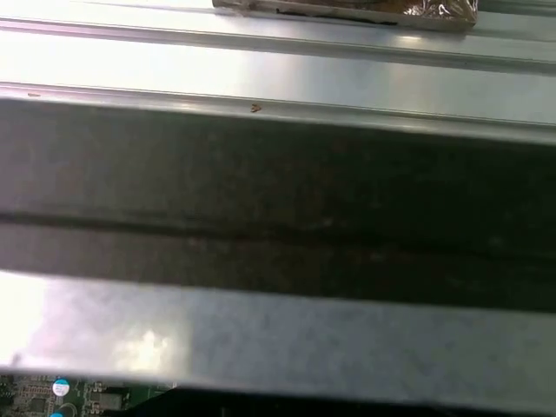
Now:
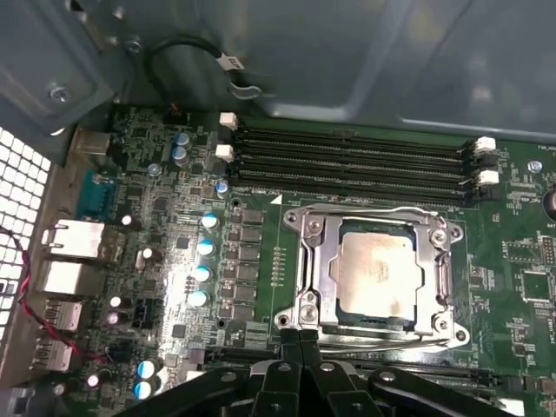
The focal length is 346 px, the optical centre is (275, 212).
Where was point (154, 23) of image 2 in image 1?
out of view
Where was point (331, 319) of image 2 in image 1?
out of view
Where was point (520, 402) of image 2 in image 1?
out of view
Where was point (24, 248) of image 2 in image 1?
out of view
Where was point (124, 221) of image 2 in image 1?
out of view
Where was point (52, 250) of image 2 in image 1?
out of view
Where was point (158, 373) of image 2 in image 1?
out of view
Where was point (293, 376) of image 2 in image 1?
on the gripper
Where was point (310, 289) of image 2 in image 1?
out of view
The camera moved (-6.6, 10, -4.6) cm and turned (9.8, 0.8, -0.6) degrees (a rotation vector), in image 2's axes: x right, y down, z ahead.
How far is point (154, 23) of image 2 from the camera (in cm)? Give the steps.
In image 1: out of view, so can't triangulate
Depth by eye ≈ 15.1 cm
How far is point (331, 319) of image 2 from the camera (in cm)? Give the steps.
In image 1: out of view, so can't triangulate
Depth by eye ≈ 17.6 cm
